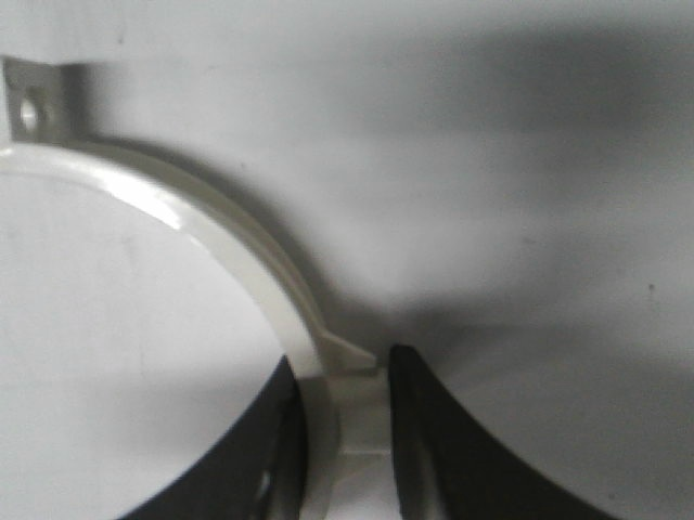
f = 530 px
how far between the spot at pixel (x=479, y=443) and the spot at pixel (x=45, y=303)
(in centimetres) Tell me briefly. My estimate is 10.4 cm.
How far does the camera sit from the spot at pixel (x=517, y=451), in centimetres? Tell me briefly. Depth: 13.7 cm.
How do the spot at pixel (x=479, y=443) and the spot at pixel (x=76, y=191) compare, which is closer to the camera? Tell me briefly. Looks like the spot at pixel (x=479, y=443).
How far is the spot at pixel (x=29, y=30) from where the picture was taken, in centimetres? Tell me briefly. The spot at pixel (x=29, y=30) sits about 11.9 cm away.
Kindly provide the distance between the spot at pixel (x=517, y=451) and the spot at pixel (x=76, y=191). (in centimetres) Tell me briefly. About 12.3 cm.
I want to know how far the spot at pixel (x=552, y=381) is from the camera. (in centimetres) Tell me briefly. Somewhere near 13.3 cm.
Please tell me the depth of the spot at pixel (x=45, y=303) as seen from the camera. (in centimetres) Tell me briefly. The depth is 12.7 cm.
